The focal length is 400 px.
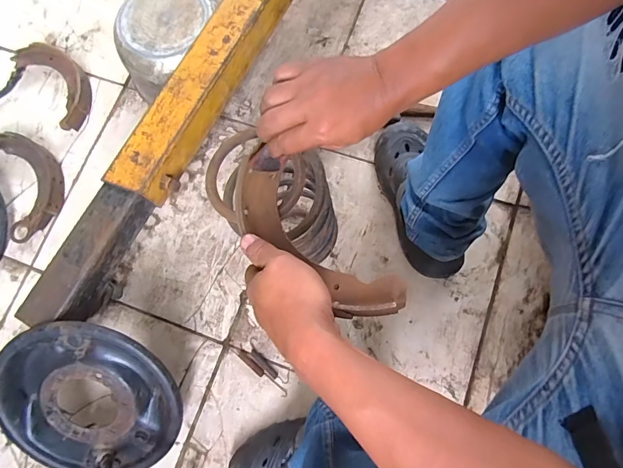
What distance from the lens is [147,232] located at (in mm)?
737

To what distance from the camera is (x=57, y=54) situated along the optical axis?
0.797 meters

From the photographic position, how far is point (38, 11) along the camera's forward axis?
85.8cm

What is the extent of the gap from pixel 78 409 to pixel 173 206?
0.380m

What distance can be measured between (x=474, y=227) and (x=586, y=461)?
1.166 feet

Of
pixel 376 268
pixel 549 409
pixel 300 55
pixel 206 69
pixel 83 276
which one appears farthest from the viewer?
pixel 300 55

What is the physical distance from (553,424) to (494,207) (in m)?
0.484

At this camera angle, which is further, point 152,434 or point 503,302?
point 503,302

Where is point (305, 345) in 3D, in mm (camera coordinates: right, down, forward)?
(-4, 79, 280)

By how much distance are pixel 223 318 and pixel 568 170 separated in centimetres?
55.6

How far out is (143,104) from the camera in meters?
0.803

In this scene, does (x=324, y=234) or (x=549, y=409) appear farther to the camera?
(x=324, y=234)

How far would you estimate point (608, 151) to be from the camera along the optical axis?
322 mm

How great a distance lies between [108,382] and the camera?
573mm

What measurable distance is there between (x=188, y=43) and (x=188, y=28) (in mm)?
30

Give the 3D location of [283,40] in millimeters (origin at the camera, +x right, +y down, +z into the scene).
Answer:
(-59, -407, 833)

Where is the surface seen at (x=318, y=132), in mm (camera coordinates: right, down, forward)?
(6, -87, 339)

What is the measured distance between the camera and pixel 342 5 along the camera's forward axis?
84.8 cm

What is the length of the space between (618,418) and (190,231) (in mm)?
649

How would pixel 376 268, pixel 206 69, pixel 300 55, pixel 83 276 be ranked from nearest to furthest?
pixel 83 276 < pixel 206 69 < pixel 376 268 < pixel 300 55

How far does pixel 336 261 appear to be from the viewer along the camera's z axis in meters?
0.715

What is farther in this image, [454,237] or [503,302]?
[503,302]

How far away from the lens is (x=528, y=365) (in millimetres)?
361
